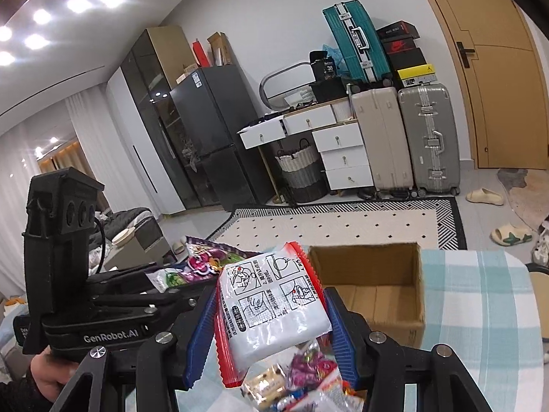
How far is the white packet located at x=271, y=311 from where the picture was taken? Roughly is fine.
Close to 10 cm.
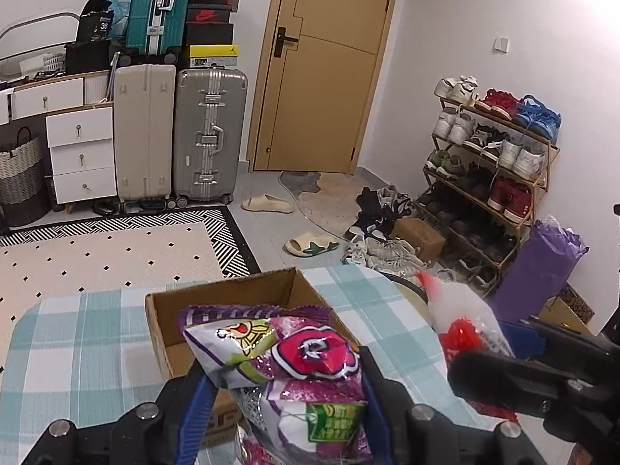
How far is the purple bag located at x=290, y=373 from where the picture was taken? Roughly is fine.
Close to 9 cm.
